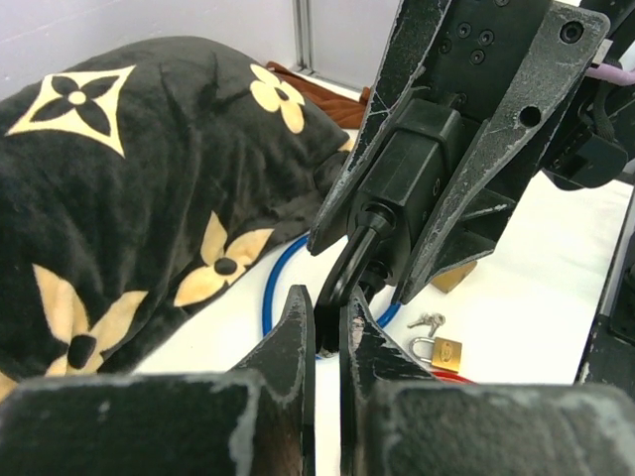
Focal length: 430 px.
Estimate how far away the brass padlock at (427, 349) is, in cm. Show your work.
Physical span ≈ 5.9 cm
Endpoints: (409, 345), (461, 358)
Span in pixels = √((461 − 409)² + (358 − 345)²) = 54 px
Distance from the camera = focal length × physical span / span in pixels = 430 × 5.9 / 54 = 47.0 cm
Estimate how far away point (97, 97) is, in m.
0.468
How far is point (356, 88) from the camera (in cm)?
97.9
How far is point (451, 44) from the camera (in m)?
0.167
